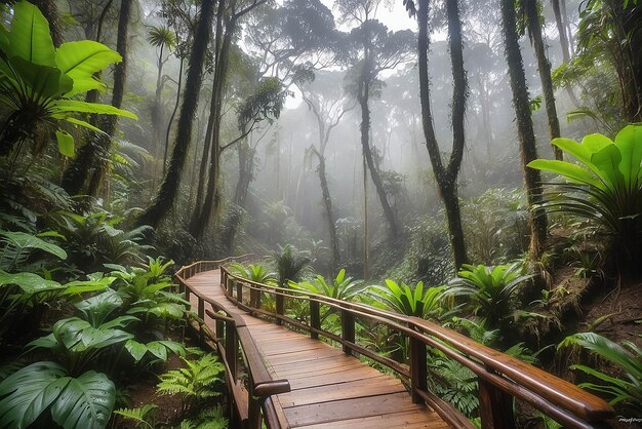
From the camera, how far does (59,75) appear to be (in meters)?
2.73

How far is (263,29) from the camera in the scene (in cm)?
1970

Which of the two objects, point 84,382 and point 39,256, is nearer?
point 84,382

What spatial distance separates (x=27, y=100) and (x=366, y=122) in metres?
14.8

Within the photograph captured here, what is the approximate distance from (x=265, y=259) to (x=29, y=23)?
1510cm

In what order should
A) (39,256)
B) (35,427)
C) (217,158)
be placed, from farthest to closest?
(217,158) > (39,256) > (35,427)

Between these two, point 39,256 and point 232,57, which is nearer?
point 39,256

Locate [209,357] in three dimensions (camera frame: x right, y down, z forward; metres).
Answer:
(-1.48, 1.90, 3.86)

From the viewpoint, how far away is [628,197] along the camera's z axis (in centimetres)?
319

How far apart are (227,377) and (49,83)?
343cm

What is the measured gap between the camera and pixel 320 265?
2244cm

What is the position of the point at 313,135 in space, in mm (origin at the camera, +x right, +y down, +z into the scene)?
(-1110, -11322, 41875)

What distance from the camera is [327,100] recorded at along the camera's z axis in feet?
97.0

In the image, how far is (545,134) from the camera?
63.0 feet

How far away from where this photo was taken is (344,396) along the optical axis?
256cm

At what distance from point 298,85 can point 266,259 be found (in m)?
12.9

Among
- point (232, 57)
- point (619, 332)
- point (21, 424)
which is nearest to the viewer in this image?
point (21, 424)

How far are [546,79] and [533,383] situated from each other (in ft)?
24.9

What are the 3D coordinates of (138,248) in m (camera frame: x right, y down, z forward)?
(-4.60, 0.87, 7.34)

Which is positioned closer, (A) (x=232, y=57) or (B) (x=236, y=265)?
(B) (x=236, y=265)

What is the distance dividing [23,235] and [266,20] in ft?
68.0

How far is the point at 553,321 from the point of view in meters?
3.65

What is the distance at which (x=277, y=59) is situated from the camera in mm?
20484
